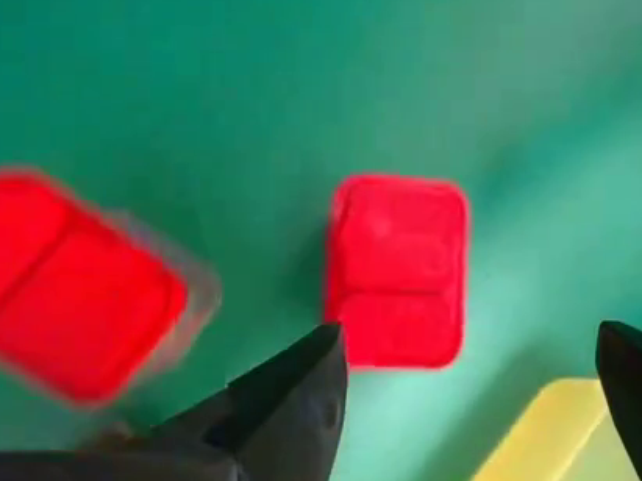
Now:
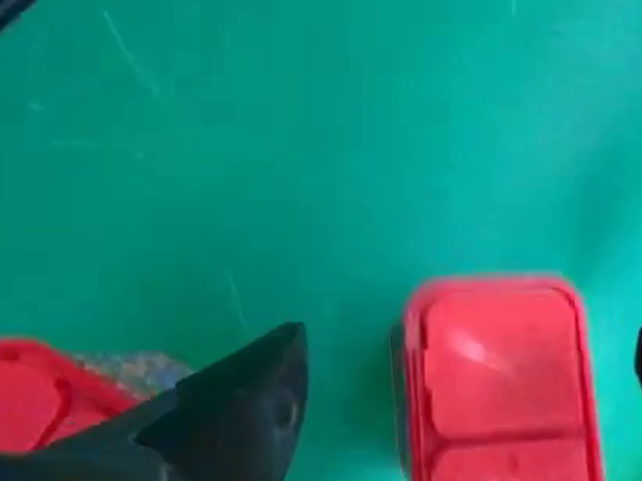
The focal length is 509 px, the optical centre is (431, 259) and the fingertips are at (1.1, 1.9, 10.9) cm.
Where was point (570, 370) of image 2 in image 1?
[452, 251]
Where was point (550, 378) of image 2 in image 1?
[437, 254]
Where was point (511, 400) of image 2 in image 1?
[405, 266]
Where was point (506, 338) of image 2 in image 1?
[407, 221]
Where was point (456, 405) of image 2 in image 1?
[364, 264]
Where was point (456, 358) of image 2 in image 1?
[368, 231]
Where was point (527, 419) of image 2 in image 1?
[414, 280]
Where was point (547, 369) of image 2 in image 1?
[435, 247]
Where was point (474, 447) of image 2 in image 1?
[373, 295]
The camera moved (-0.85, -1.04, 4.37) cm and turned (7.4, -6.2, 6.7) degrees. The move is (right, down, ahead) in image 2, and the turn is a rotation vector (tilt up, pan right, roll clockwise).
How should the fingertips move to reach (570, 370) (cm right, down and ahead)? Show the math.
In image 1: (452, 251)
Lens distortion: small
Without the rotation = (452, 251) rotated by (-7.4, 6.2, -6.7) degrees = (511, 311)
Shift in x = 511 − 570 = -59 px
Pixels from centre = 511 − 431 = 80 px
Depth = (focal length × move right − pixels from centre × move ahead) / shift = (509 × (-0.85) − 80 × 4.37) / (-59) = (-432.65 − 349.6) / (-59) = -782.25 / (-59) = 13.3 cm
Right of the camera = (x − centre x) × depth / focal length = (570 − 431) × 13.3 / 509 = 3.6 cm
Down from the camera = (y − centre y) × depth / focal length = (370 − 259) × 13.3 / 509 = 2.9 cm
Offset = (right, down, depth) − fingertips = (3.6, 2.9, 13.3) − (1.1, 1.9, 10.9) = (2.5, 1.0, 2.4) cm
Between the fingers? no
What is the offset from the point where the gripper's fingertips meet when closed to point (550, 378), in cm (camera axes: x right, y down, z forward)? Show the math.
In image 1: (437, 254)
Lens distortion: small
Without the rotation = (437, 254) rotated by (-7.4, 6.2, -6.7) degrees = (496, 316)
Shift in y = 316 − 378 = -62 px
Pixels from centre = 316 − 259 = 57 px
Depth = (focal length × move down − pixels from centre × move ahead) / shift = (509 × (-1.04) − 57 × 4.37) / (-62) = (-529.36 − 249.09) / (-62) = -778.45 / (-62) = 12.6 cm
Right of the camera = (x − centre x) × depth / focal length = (550 − 431) × 12.6 / 509 = 2.9 cm
Down from the camera = (y − centre y) × depth / focal length = (378 − 259) × 12.6 / 509 = 2.9 cm
Offset = (right, down, depth) − fingertips = (2.9, 2.9, 12.6) − (1.1, 1.9, 10.9) = (1.8, 1.0, 1.7) cm
Between the fingers? maybe
